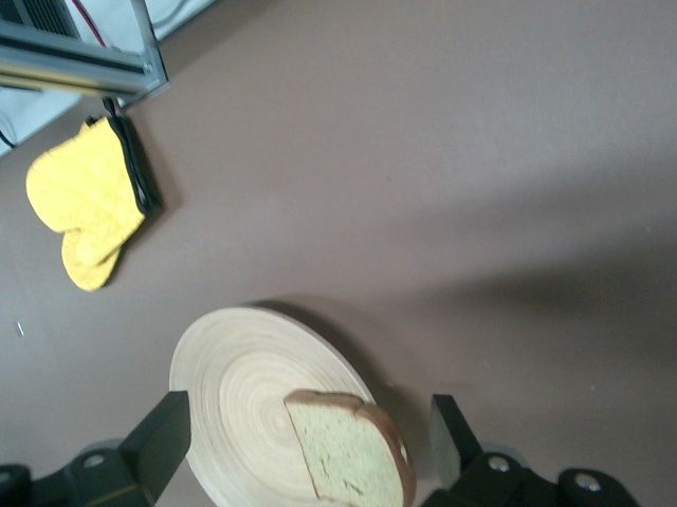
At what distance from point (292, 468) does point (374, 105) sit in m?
0.412

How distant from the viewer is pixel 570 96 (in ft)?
0.964

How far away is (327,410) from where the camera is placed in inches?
15.22

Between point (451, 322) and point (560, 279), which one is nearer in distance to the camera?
point (560, 279)

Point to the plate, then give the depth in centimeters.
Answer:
[238,392], 49.7 centimeters

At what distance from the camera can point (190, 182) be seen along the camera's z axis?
48.5cm

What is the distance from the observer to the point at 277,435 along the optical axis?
0.483 metres

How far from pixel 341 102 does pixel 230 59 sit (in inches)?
5.57

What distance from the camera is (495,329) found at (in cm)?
35.1

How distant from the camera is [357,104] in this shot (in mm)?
371

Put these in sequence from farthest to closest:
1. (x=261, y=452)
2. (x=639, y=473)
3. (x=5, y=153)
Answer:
(x=5, y=153)
(x=261, y=452)
(x=639, y=473)

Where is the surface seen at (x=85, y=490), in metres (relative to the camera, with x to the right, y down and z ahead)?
(-0.060, 0.055, 0.095)

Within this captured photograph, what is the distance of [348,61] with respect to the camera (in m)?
0.367

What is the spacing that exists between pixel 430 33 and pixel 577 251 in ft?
0.686

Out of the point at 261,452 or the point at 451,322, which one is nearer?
the point at 451,322

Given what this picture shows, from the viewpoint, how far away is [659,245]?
28.6cm

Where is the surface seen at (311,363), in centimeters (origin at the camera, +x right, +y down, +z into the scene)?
(-3.0, 11.2, 42.0)

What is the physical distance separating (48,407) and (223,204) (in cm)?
62.7
